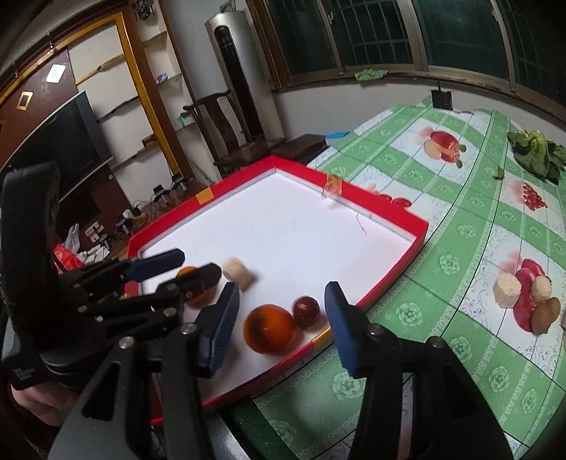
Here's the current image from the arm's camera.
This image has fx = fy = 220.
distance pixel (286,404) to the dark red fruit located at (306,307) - 0.071 m
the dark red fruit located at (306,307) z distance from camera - 0.135 m
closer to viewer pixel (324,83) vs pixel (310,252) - pixel (310,252)
